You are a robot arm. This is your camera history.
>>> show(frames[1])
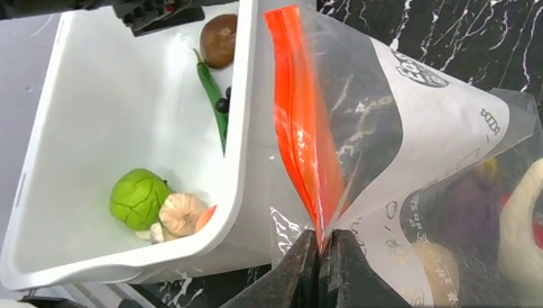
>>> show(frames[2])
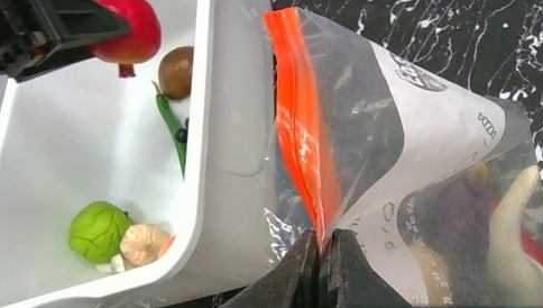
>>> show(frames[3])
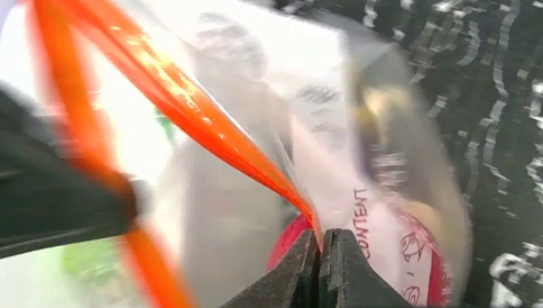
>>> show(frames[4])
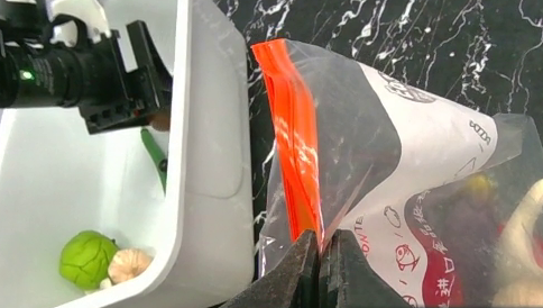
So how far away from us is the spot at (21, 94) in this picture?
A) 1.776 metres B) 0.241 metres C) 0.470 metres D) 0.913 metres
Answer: C)
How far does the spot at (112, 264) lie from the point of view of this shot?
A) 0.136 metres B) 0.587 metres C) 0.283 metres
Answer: B)
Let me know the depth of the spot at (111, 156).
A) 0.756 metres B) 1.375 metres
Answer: A)
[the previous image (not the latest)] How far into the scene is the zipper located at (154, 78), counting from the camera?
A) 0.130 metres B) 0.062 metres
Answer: A)
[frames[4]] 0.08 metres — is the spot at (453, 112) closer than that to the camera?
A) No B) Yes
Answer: A)
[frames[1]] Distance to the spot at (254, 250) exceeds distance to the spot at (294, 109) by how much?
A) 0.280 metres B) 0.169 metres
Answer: A)
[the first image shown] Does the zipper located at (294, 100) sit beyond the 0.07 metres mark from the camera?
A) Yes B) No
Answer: A)
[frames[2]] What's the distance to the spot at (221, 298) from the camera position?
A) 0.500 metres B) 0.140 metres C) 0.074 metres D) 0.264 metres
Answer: A)
